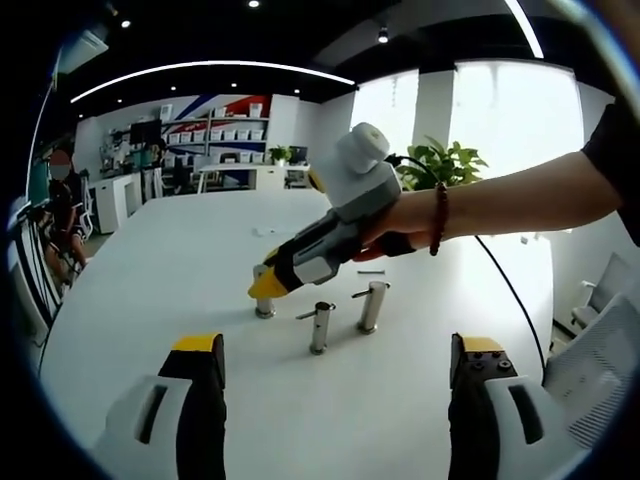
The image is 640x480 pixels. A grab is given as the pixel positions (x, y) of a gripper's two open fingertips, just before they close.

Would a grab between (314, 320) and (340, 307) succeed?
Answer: No

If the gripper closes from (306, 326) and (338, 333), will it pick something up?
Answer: Yes

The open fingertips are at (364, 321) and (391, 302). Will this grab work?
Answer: Yes

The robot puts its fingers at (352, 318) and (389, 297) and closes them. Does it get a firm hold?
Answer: Yes

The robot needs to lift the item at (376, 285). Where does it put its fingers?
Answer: [[354, 319], [386, 297]]

